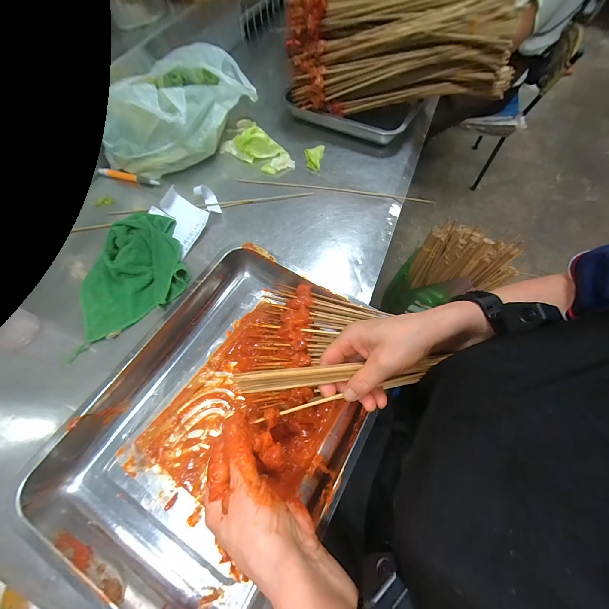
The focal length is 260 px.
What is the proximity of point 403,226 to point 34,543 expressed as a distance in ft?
4.602

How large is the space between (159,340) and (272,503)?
264 mm

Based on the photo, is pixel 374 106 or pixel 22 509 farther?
pixel 374 106

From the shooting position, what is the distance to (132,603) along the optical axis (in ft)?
0.785

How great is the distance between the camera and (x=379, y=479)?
30.0 cm

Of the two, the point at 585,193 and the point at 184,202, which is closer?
the point at 184,202

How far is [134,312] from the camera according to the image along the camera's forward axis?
1.328 ft

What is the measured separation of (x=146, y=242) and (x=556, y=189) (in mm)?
1787

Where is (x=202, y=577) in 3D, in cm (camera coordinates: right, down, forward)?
(-10.6, 28.5, 27.5)

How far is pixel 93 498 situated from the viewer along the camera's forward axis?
0.955 feet

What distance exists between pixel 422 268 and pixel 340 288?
21.61 inches

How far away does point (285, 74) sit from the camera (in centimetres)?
55.5

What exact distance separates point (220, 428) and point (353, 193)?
18.20 inches

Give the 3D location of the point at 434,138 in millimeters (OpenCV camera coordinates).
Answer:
(668, -852, 1347)

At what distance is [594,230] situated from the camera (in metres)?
1.215

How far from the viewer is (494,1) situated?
0.415m

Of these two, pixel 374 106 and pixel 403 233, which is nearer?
pixel 374 106

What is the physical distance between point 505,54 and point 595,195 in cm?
139.9

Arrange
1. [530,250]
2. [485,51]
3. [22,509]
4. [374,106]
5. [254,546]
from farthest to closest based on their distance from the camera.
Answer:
[530,250] → [374,106] → [485,51] → [22,509] → [254,546]

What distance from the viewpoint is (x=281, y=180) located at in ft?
1.796

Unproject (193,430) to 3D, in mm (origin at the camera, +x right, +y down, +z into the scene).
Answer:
(-139, 157, 328)

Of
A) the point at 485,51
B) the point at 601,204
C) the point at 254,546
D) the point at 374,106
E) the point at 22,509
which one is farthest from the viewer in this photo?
the point at 601,204

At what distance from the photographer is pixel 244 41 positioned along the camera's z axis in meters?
0.841
